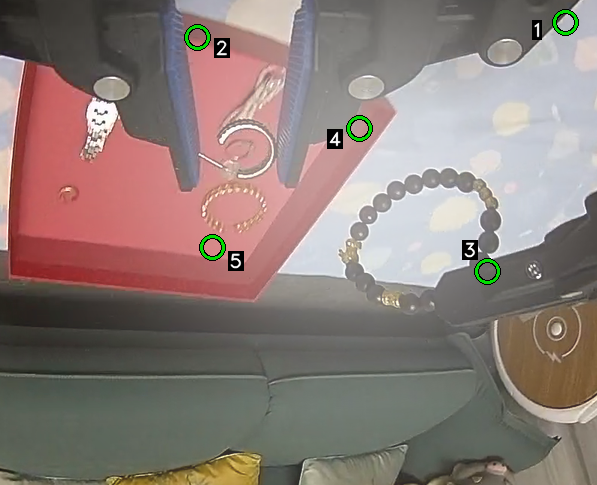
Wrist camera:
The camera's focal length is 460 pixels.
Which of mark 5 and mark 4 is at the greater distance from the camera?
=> Mark 5
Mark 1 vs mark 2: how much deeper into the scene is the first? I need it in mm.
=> 81 millimeters
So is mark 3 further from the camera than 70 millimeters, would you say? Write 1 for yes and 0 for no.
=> 1
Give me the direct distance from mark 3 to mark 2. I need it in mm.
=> 202 millimeters
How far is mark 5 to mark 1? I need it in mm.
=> 402 millimeters
